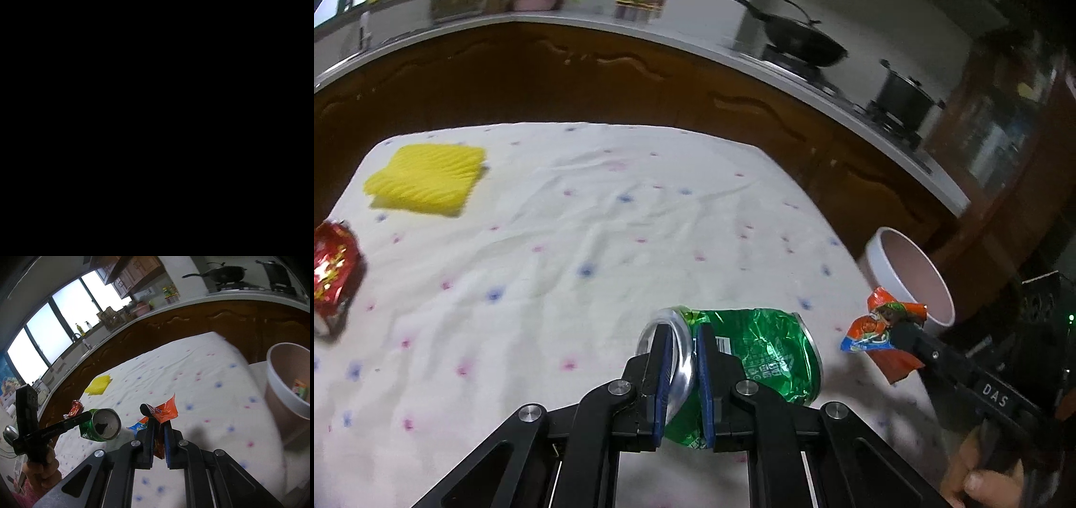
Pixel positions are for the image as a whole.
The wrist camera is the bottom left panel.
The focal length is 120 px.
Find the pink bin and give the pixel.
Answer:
(278, 387)

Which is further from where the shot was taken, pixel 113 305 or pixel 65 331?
pixel 113 305

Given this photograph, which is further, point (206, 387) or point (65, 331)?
point (65, 331)

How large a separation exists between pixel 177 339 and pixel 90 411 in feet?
3.461

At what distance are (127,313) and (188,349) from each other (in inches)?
67.31

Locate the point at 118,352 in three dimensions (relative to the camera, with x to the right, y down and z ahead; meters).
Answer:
(-0.478, -0.445, 1.364)

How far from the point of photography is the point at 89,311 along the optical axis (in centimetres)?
146.8

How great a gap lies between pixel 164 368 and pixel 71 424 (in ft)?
0.912

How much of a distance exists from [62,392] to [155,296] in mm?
1888

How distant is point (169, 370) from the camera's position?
32.7cm

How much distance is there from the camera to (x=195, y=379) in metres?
0.252

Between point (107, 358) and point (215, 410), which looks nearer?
point (215, 410)

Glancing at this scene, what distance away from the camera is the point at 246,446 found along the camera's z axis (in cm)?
11.2

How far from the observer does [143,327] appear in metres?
1.347

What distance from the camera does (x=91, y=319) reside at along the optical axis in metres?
1.525

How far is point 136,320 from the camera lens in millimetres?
1324

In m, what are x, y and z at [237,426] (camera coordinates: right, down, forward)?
(0.118, 0.056, 0.139)

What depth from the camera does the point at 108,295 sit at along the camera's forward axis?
4.992ft

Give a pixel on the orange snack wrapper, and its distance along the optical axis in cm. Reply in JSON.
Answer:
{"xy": [167, 411], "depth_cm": 13.0}
